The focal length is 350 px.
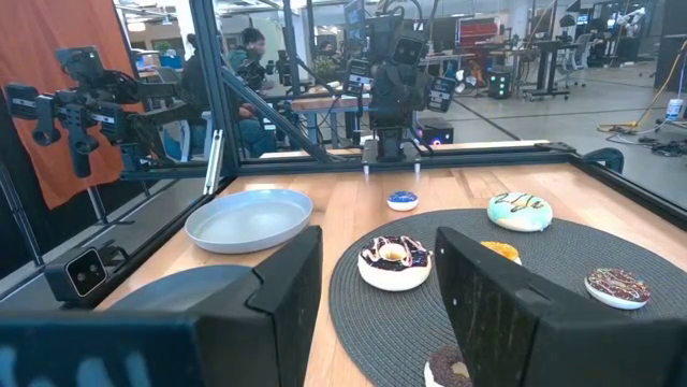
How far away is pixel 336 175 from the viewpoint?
741 millimetres

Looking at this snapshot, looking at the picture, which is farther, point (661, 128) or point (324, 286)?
point (661, 128)

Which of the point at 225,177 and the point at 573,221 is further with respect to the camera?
the point at 225,177

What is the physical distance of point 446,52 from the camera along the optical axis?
4.002 metres

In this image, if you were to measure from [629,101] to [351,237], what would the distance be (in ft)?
14.469

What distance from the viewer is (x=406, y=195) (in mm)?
583

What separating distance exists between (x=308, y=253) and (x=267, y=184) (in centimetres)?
65.9

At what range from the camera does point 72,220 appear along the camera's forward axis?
215.5 cm

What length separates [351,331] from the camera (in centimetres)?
32.3

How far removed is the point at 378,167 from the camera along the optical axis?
0.745 metres

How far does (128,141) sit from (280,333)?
0.787 m

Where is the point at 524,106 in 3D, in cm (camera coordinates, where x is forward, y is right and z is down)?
(403.7, 210.8, -99.7)

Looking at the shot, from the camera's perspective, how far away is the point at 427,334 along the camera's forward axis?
1.024 feet

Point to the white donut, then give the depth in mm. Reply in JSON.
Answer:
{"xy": [378, 242], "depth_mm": 411}

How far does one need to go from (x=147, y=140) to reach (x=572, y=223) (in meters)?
0.777

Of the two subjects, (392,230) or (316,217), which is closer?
(392,230)

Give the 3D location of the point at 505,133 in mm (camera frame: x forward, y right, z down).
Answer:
(3105, 1446, -527)

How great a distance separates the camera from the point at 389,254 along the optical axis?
0.388m
